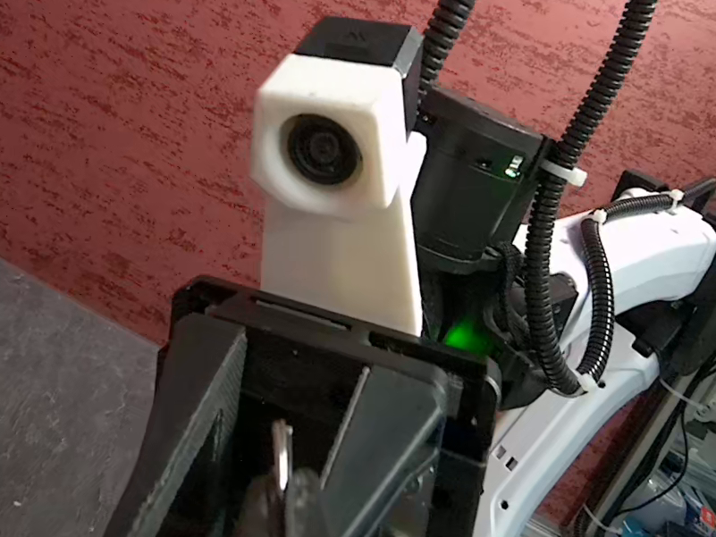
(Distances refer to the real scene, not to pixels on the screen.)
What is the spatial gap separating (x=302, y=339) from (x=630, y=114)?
643 millimetres

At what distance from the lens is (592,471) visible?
0.830 m

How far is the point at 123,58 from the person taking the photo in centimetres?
72.8

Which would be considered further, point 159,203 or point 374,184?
point 159,203

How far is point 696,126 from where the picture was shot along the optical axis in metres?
0.702

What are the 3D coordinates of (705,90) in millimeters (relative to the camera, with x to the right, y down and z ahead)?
(373, -187, 689)

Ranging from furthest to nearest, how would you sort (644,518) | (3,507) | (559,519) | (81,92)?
(644,518) → (559,519) → (81,92) → (3,507)

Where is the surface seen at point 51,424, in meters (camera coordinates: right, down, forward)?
(-0.304, 0.141, 0.589)

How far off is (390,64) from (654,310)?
376 millimetres

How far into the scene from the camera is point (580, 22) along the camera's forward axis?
26.53 inches

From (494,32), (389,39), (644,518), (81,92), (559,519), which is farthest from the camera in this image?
(644,518)

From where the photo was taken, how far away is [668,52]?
0.679m

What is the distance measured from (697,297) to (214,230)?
1.783 ft

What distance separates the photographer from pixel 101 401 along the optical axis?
2.114ft

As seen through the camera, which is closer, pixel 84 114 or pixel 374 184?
pixel 374 184

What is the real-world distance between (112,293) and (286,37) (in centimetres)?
41.7

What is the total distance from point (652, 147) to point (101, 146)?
2.222ft

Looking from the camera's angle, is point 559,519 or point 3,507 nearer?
point 3,507

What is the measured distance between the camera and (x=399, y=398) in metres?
0.160

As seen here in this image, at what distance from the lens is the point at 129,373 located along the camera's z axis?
701 mm

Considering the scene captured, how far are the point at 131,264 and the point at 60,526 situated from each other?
37.5 cm

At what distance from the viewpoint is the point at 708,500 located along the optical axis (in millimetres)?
1229

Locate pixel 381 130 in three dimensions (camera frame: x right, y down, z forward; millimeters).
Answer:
(5, -30, 137)
